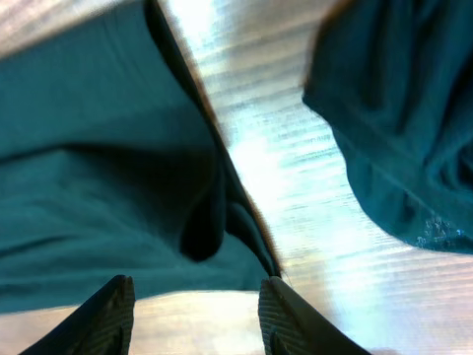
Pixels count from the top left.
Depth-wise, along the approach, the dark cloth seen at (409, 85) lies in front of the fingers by 5.6 cm.
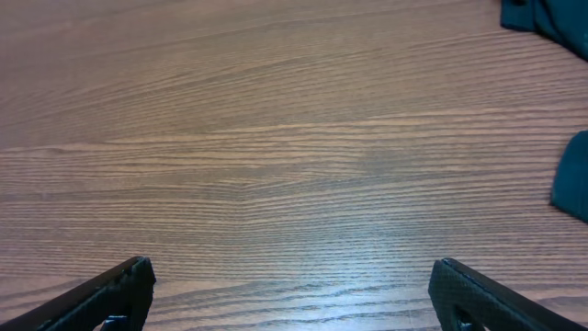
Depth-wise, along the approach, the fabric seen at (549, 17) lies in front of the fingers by 28.0 cm.
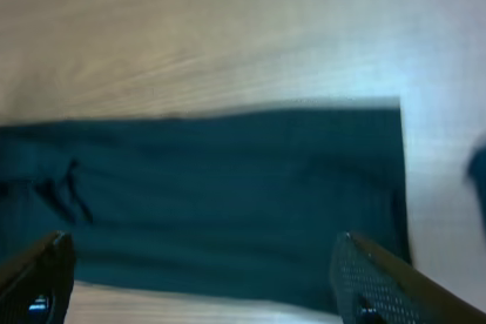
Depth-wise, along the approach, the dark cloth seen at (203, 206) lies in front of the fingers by 29.6 cm.
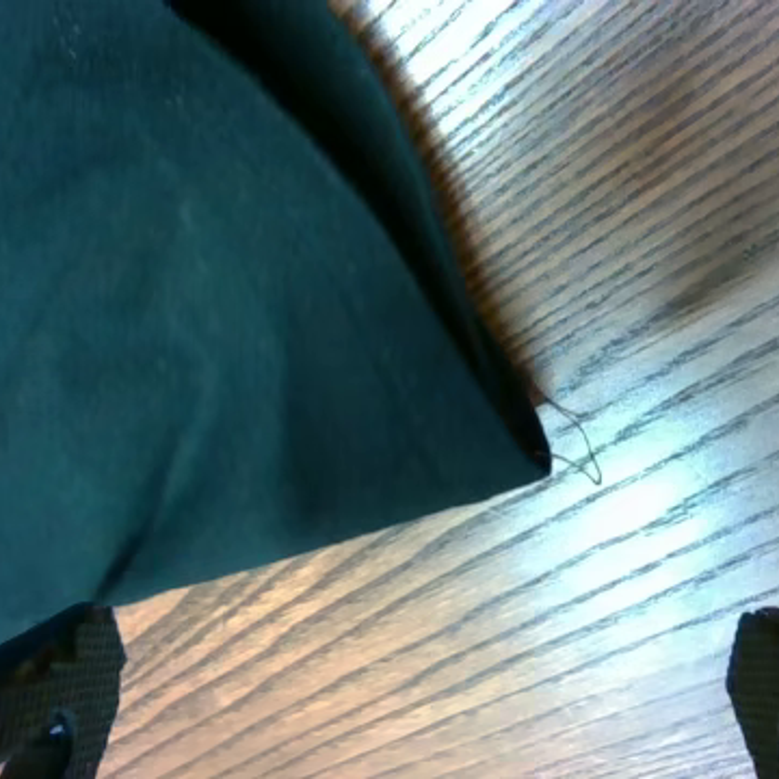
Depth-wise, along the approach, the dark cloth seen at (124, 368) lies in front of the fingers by 6.8 cm.
